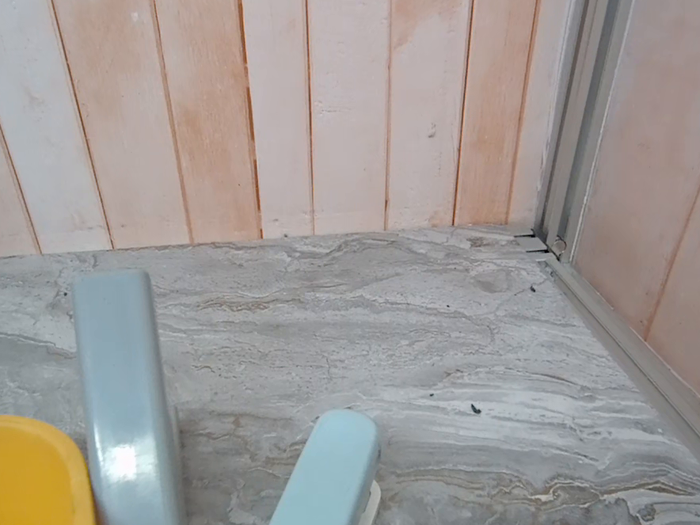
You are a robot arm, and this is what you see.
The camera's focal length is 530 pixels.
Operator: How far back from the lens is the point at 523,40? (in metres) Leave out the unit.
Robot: 0.458
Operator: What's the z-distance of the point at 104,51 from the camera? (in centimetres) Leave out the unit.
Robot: 42.8
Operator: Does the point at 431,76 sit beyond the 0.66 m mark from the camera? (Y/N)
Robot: N
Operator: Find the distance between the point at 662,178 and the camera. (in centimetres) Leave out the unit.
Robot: 38.6
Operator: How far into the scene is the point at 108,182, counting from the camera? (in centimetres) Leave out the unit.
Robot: 46.3
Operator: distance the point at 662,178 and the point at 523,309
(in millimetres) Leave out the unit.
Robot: 132
